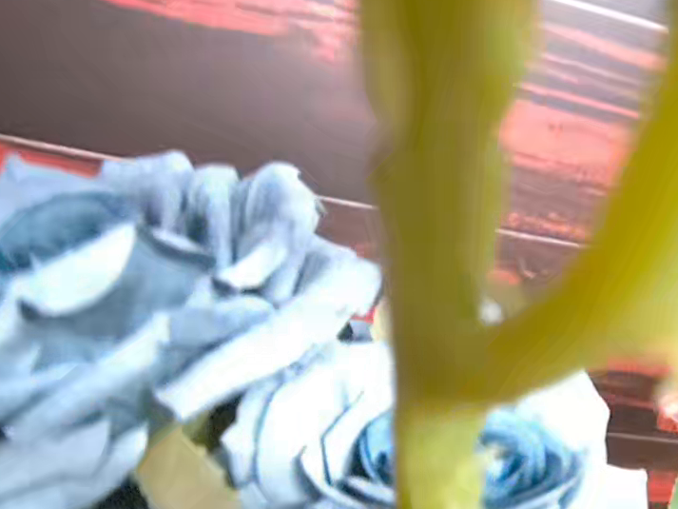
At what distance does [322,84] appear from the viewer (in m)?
0.34

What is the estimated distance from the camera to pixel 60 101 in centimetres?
33.7

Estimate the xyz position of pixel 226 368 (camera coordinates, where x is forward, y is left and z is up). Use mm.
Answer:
(103, 17, -18)

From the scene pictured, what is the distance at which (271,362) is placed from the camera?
0.10 metres

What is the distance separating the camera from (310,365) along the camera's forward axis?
108 millimetres

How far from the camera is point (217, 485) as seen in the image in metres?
0.10

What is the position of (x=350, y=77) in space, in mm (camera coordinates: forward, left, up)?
(338, -9, 79)

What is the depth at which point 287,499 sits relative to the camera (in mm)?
102

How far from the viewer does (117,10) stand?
0.33 metres

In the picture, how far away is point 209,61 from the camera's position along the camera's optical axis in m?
0.33

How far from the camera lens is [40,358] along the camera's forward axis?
0.11m
